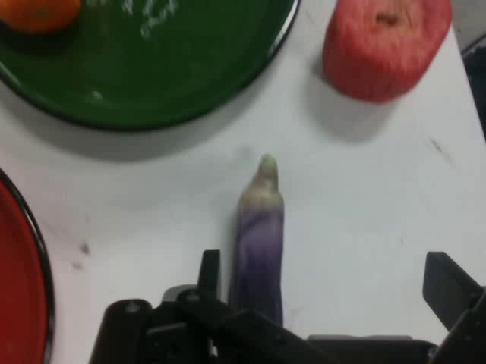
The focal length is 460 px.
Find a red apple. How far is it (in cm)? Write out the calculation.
Position in the image: (385, 45)
Endpoints: (323, 51), (437, 51)
Apparent span = 437 − 323 = 114 px
Real span ≈ 6.7 cm
Distance = focal length × real span ÷ apparent span = 460 × 6.7 ÷ 114 = 27.0 cm
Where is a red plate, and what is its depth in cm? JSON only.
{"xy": [20, 303], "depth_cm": 28.3}
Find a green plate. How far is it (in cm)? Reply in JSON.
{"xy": [167, 76], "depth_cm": 30.7}
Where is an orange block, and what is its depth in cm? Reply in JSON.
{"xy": [34, 13], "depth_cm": 28.6}
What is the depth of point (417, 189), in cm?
30.4
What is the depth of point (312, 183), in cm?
30.5
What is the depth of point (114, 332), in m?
0.110
